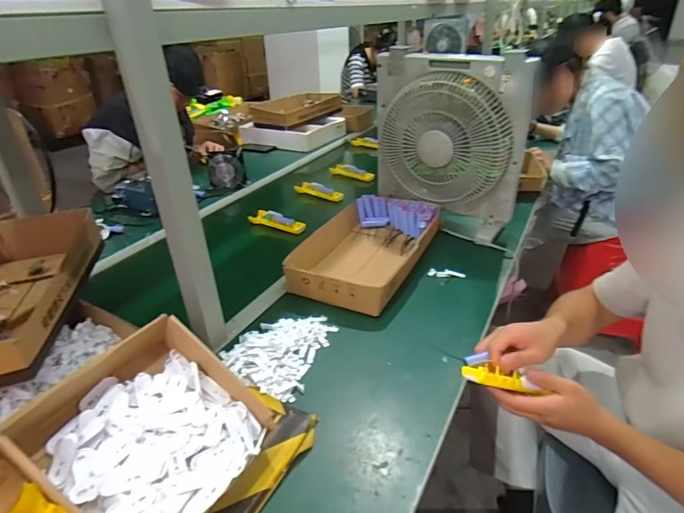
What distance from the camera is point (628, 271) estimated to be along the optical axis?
749mm

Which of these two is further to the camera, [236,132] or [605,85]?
[236,132]

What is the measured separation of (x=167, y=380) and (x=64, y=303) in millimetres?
250

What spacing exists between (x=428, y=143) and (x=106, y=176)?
1.206 metres

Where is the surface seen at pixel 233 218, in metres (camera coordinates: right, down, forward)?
(-0.389, -0.137, 1.559)

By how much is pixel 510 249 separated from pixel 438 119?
0.349 m

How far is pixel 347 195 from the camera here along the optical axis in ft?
4.978

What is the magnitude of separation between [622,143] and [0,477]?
163.3 cm

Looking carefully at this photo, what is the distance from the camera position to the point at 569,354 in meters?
0.892

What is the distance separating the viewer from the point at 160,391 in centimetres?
54.6

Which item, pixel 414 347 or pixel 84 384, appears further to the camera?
pixel 414 347

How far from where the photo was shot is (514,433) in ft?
3.071

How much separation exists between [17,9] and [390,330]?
673mm

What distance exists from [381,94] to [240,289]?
1.976 ft

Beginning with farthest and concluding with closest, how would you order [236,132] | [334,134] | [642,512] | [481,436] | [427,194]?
[236,132] → [334,134] → [427,194] → [481,436] → [642,512]

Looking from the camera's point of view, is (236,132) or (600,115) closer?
(600,115)

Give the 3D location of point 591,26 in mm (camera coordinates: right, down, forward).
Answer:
(1235, -1139, 2157)

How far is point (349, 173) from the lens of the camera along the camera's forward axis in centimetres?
150.8

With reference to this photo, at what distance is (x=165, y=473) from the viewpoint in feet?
1.584

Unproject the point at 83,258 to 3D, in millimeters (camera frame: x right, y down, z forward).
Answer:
(-467, 3, 787)

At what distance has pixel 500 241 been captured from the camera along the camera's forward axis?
3.587 feet

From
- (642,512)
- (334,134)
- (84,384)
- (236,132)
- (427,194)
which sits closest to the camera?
(84,384)

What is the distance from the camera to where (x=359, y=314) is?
833 millimetres
